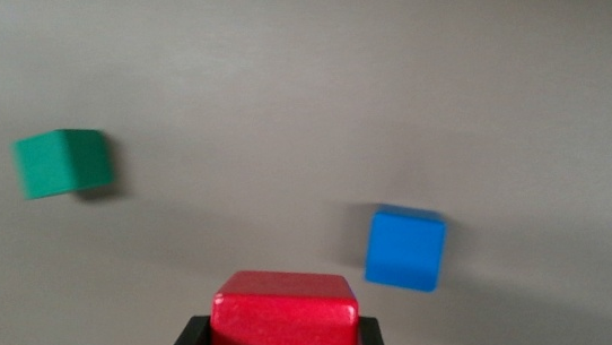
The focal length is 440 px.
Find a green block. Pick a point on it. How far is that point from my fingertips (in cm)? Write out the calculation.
Where the fingertips would meet: at (286, 342), depth ≈ 16.4 cm
Green block: at (60, 161), depth ≈ 34.2 cm
Forward = object depth - fingertip depth = 34.2 - 16.4 = 17.8 cm
Right of the fingertips ≈ -19.0 cm
Down from the fingertips ≈ -7.7 cm
Straight-line distance = √(forward² + right² + down²) = √(17.8² + (-19.0)² + (-7.7)²) = 27.2 cm
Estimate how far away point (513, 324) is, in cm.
33.3
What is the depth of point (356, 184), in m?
0.347
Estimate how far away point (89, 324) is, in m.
0.411
